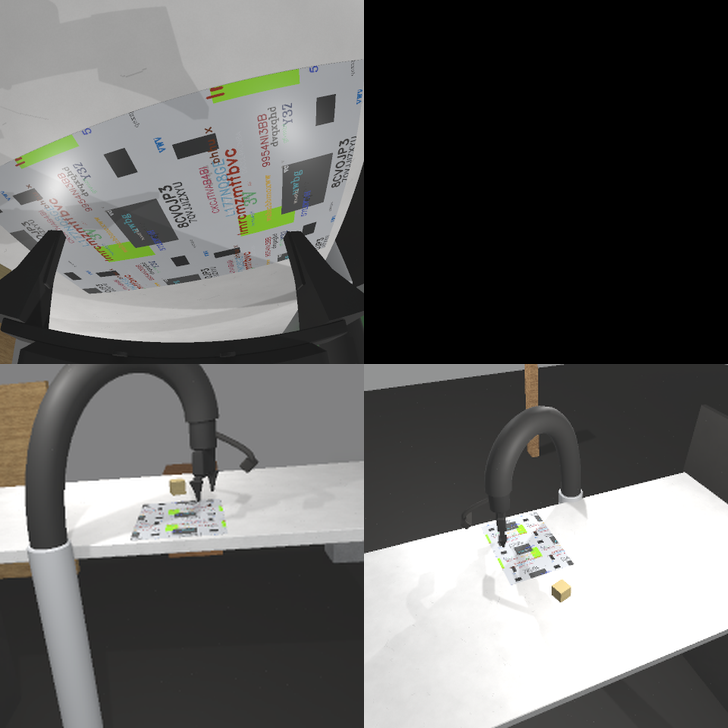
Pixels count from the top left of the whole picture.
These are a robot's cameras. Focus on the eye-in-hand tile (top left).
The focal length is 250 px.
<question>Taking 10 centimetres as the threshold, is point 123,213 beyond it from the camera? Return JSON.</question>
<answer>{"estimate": true}</answer>
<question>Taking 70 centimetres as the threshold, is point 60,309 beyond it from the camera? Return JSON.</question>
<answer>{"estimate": false}</answer>
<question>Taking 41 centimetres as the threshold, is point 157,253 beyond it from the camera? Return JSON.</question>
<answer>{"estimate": false}</answer>
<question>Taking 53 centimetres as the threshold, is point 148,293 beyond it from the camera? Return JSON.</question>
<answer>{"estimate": false}</answer>
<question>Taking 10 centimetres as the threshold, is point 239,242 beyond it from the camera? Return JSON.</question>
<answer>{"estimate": true}</answer>
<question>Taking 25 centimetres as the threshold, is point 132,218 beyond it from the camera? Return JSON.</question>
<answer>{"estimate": false}</answer>
